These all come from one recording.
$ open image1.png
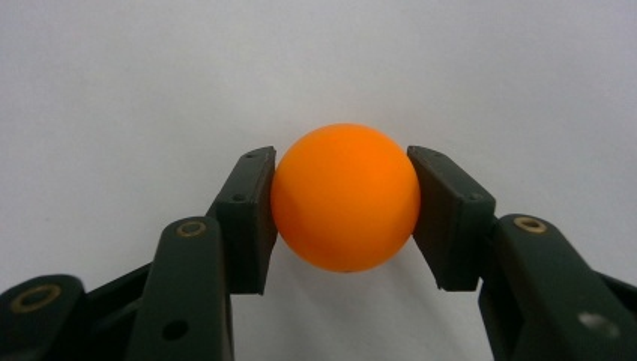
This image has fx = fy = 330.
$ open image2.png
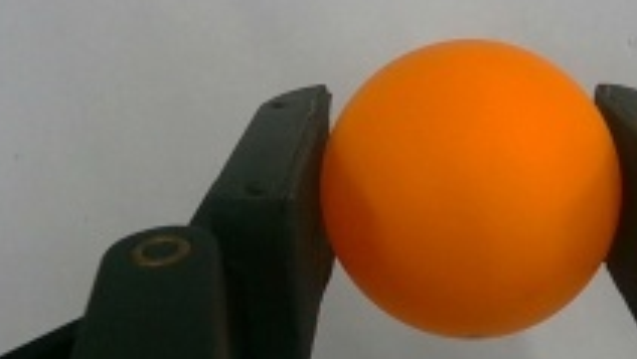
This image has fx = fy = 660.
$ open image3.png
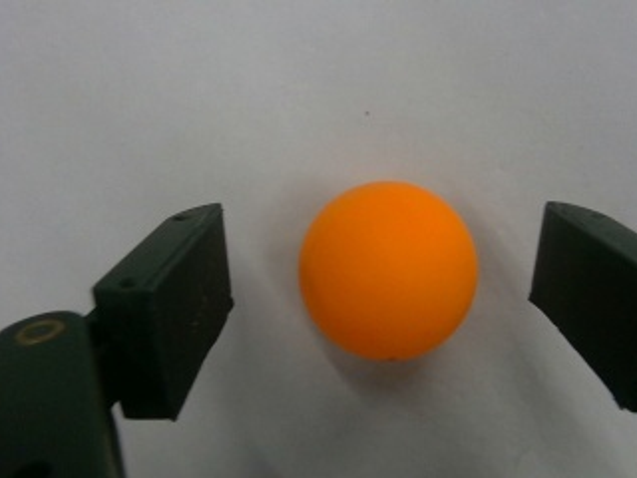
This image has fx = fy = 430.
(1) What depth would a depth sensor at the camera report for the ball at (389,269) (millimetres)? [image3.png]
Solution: 86 mm
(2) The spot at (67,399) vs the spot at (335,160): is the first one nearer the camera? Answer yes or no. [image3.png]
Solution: yes
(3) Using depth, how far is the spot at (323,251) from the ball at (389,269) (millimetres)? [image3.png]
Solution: 14 mm
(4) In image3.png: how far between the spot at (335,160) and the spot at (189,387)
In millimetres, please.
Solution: 70 mm
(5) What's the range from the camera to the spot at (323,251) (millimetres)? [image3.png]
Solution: 91 mm
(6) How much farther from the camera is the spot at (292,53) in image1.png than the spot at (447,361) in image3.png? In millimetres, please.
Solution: 24 mm
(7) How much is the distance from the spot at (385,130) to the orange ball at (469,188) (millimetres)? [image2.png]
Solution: 15 mm
